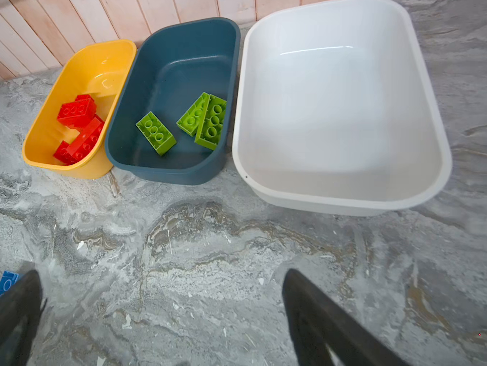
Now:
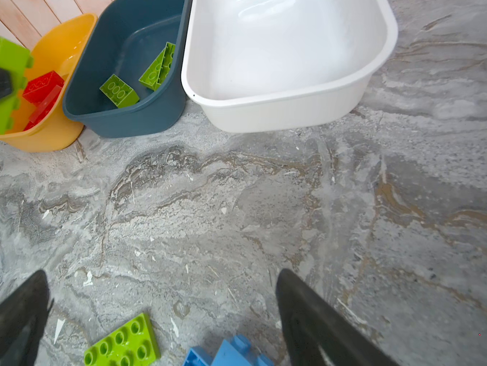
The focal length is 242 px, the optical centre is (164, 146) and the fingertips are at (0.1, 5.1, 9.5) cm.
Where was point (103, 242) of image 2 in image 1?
[141, 288]
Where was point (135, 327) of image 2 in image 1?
out of view
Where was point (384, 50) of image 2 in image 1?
[440, 183]
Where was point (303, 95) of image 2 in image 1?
[347, 206]
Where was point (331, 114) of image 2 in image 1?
[371, 213]
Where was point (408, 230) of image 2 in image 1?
[433, 338]
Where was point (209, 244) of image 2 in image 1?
[247, 312]
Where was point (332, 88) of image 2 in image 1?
[375, 208]
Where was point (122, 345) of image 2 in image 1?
out of view
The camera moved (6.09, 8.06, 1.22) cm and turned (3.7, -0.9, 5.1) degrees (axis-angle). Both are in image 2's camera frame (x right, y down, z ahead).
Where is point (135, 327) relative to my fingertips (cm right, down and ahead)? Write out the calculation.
Match in image 1: out of view, so can't triangulate
Depth ~ 20.5 cm
Right of the camera ~ -2.4 cm
Down from the camera ~ 14.3 cm
Offset = (right, down, depth) - fingertips = (-2.4, 14.3, 20.5) - (0.1, 5.1, 9.5) = (-2.5, 9.2, 11.0) cm
Is that point where the fingertips would close? no
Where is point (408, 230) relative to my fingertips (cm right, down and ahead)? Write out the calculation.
Match in image 1: (433, 338)
Lens distortion: small, but non-square pixels can throw off triangulation
Depth ~ 16.8 cm
Right of the camera ~ 17.0 cm
Down from the camera ~ 5.4 cm
Offset = (right, down, depth) - fingertips = (17.0, 5.4, 16.8) - (0.1, 5.1, 9.5) = (16.9, 0.3, 7.3) cm
Is that point where the fingertips would close? no
